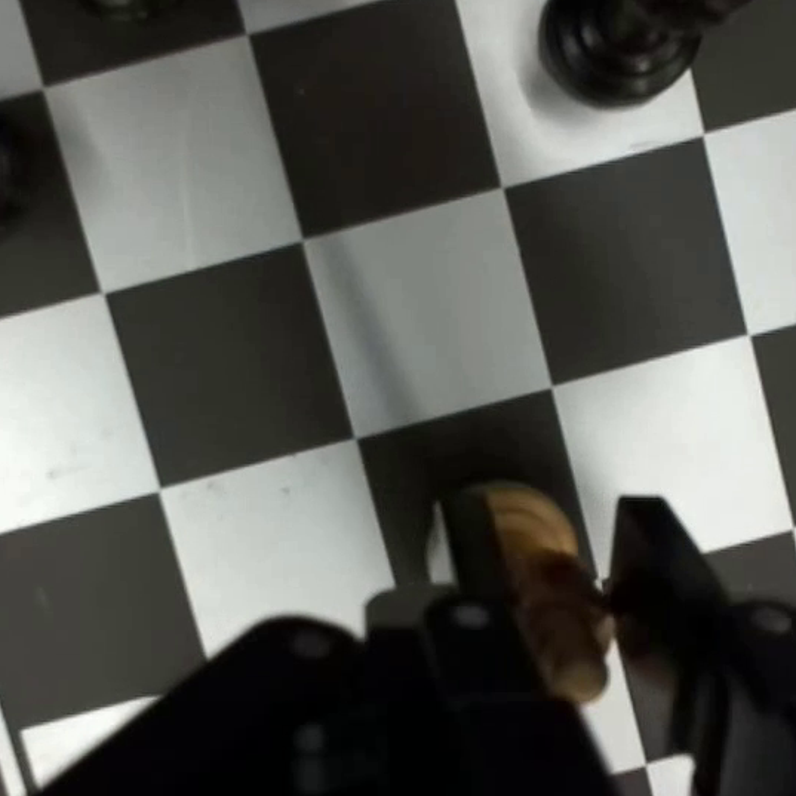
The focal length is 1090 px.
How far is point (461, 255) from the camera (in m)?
0.211
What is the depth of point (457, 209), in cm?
20.9
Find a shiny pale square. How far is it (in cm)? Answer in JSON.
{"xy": [678, 439], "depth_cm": 21.6}
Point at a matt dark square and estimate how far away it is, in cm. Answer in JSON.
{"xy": [424, 460], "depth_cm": 21.5}
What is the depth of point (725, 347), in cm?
21.4
